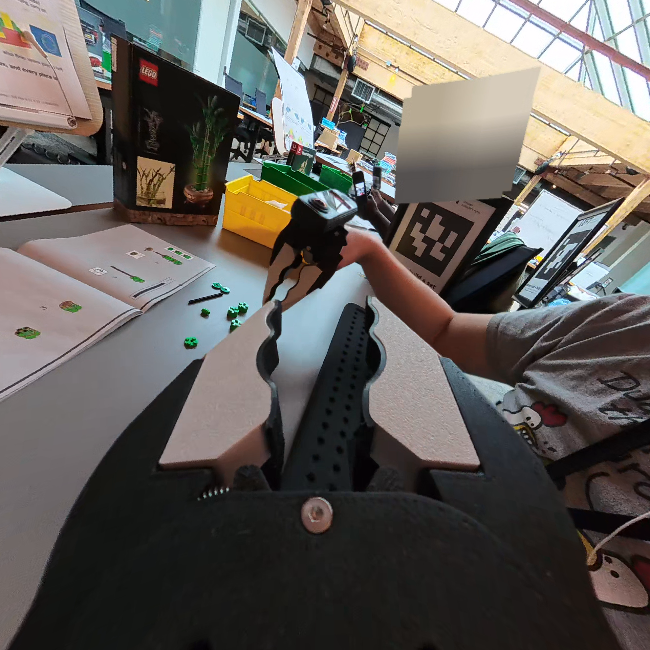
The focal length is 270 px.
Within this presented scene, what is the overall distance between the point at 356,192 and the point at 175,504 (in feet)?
3.69

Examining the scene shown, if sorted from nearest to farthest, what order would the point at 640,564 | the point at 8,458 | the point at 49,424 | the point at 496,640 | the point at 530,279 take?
the point at 496,640
the point at 640,564
the point at 8,458
the point at 49,424
the point at 530,279

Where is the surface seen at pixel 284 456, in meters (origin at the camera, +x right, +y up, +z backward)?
(-0.043, -0.139, -0.289)

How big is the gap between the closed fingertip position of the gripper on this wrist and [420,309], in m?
0.35

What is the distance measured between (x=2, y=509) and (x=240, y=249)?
1.753 feet

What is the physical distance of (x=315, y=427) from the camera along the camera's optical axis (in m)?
0.31

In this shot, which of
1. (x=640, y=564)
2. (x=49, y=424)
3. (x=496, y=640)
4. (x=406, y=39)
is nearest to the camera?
(x=496, y=640)

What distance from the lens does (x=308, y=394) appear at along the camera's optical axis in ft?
1.23

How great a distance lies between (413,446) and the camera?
65mm

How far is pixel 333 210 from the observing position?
0.31 meters

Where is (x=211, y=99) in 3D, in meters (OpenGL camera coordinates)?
(-0.205, 0.407, -0.491)

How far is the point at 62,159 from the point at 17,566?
9.706 feet

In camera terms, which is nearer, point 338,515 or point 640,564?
point 338,515

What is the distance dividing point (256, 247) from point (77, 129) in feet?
1.13

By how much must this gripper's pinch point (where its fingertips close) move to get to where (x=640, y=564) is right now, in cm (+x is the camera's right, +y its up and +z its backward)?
(20.7, -17.1, -2.5)

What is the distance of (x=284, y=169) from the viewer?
3.431 feet

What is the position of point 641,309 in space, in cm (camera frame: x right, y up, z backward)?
(33.1, 1.6, -28.5)

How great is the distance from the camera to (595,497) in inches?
8.24

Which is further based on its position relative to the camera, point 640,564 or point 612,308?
point 612,308

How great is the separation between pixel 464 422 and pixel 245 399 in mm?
60

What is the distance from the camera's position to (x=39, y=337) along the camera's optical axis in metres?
0.28

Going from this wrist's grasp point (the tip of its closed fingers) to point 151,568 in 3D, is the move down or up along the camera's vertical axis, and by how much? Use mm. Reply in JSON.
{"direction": "down", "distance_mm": 54}

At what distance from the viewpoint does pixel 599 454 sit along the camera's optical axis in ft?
0.71

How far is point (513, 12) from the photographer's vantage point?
4728mm

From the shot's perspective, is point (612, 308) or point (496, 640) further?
point (612, 308)

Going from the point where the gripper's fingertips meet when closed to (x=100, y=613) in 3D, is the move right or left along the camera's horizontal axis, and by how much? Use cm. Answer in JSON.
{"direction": "left", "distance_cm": 3.2}

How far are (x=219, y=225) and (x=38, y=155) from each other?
2397 millimetres
